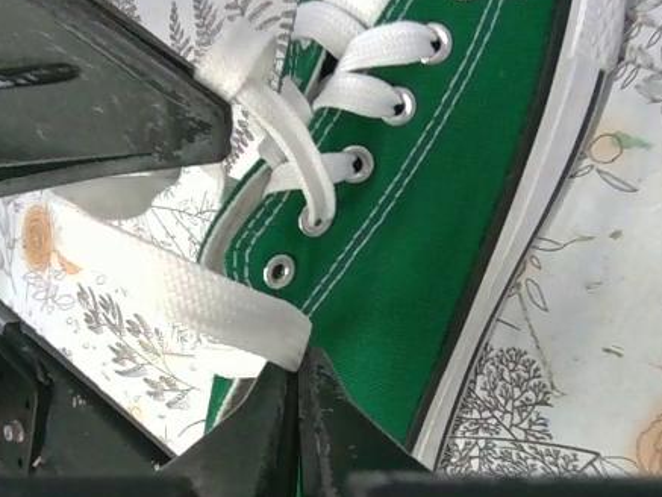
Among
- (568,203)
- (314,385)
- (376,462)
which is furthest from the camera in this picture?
(568,203)

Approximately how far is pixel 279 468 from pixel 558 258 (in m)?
0.130

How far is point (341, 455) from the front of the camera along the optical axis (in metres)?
0.084

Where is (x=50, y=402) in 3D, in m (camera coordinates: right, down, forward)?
(-0.166, 0.091, 0.377)

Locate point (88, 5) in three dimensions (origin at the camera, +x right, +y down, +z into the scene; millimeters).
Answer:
(-51, -51, 139)

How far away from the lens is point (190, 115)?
0.145 meters

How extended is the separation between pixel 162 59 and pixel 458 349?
10.8 cm

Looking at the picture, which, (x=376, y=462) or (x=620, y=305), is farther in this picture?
(x=620, y=305)

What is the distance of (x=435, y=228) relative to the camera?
17.4cm

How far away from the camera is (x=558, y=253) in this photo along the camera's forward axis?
0.189m

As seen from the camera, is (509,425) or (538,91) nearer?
(538,91)

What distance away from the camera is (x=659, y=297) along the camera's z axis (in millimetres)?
172

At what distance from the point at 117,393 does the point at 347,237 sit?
0.686 ft

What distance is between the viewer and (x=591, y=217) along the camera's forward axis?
18.3 centimetres

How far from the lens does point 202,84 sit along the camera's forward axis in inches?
5.83

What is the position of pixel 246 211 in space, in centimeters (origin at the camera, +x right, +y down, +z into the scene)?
(-2.2, -0.9, 16.8)

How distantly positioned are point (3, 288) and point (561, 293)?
14.21 inches

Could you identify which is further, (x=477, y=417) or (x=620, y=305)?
(x=477, y=417)

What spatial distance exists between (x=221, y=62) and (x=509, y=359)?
11.9 cm

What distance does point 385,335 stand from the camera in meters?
0.179

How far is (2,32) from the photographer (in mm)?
135

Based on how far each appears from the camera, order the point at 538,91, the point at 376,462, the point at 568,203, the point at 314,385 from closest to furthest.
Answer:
the point at 376,462 < the point at 314,385 < the point at 538,91 < the point at 568,203

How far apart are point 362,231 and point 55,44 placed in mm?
86
